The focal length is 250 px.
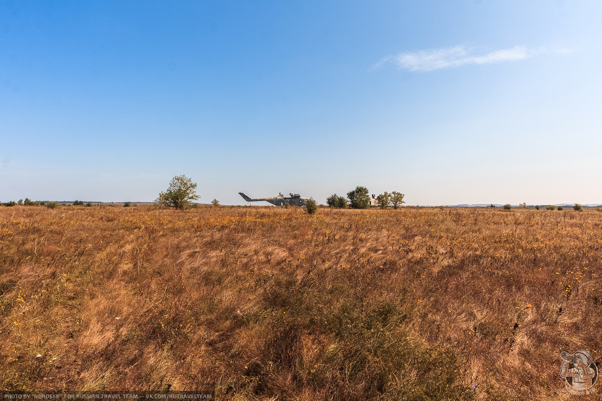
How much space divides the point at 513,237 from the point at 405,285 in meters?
8.55

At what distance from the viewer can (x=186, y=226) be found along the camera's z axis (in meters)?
12.0

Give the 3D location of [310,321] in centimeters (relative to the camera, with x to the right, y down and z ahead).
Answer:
(16, 194, 396)

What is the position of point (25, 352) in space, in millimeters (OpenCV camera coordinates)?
(-3479, 1920, 3115)

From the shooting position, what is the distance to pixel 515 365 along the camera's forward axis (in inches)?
131

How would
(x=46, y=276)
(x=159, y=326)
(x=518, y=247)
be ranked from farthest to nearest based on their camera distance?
(x=518, y=247)
(x=46, y=276)
(x=159, y=326)

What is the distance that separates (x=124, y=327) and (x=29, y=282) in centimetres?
312

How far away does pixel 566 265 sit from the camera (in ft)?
23.3

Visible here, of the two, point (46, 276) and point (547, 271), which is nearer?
point (46, 276)

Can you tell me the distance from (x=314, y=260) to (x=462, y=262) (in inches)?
174

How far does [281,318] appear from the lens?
13.3ft

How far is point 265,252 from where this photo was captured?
789 cm

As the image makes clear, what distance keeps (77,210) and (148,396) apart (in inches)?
1161

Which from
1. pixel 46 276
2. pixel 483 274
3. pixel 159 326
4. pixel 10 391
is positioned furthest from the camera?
pixel 483 274

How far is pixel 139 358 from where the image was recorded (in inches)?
126

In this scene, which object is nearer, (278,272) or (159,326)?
(159,326)

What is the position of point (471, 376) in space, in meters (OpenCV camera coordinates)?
(2.11, 2.17, 3.05)

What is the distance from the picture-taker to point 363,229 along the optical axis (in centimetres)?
1205

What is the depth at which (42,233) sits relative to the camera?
8766 millimetres

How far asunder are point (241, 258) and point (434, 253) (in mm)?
6194

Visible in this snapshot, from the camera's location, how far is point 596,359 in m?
3.41

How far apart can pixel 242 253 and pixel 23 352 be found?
482 cm
